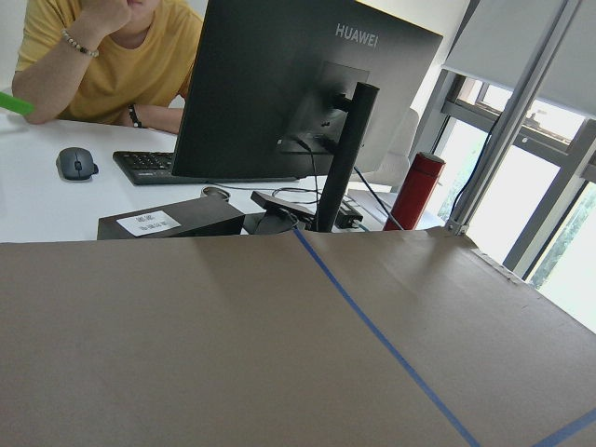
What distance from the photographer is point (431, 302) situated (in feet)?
2.044

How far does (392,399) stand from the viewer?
0.435 meters

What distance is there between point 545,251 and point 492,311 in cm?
176.1

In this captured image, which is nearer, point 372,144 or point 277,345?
point 277,345

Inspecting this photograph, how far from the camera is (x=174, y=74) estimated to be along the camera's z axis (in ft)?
3.816

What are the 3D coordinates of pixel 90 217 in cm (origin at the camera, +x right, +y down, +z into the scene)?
(-35.2, -0.8, 72.9)

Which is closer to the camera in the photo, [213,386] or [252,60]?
[213,386]

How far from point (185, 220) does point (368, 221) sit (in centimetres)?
51.0

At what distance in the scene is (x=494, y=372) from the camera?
0.525 meters

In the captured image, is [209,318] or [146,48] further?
[146,48]

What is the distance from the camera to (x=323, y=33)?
0.657 metres

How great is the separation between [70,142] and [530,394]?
0.975 meters

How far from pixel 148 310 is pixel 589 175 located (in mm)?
2122

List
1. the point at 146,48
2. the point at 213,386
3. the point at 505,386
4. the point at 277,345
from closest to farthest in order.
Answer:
the point at 213,386 < the point at 277,345 < the point at 505,386 < the point at 146,48

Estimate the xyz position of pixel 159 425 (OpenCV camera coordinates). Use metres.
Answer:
(-0.110, 0.161, 0.339)

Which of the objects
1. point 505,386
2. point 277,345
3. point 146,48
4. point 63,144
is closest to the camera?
point 277,345

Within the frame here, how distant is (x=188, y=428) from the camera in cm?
34.4

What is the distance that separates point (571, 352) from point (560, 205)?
165.2 centimetres

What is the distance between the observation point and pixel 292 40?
63.1cm

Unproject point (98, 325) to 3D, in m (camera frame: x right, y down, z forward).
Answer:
(-0.189, 0.098, 0.406)

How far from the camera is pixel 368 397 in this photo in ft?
1.409

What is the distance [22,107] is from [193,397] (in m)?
0.828

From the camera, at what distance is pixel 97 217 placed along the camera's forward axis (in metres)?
0.735
